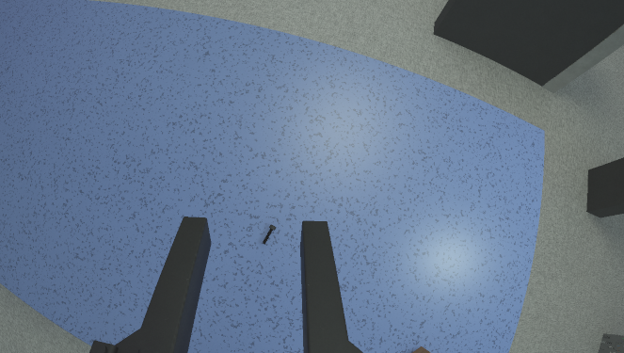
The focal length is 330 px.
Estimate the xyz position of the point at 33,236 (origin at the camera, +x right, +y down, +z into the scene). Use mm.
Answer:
(-403, 93, 344)

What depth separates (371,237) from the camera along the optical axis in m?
0.394

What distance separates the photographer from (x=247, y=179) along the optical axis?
39.4cm

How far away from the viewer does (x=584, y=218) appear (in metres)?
1.236

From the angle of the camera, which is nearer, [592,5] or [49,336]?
[592,5]

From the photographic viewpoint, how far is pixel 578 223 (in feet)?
4.027

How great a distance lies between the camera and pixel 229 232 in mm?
379

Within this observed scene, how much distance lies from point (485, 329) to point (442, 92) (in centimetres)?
34.8

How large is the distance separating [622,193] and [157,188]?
1.760m

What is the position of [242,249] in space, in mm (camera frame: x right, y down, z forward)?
(-82, 88, 376)

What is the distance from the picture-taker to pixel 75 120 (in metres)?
0.387

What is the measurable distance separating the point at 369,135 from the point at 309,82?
108 millimetres

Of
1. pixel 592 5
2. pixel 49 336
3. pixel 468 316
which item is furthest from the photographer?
pixel 49 336

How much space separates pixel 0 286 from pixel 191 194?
4.654 ft

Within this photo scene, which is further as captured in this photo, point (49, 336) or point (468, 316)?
point (49, 336)

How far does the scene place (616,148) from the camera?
53.55 inches

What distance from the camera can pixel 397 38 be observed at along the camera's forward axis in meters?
1.315
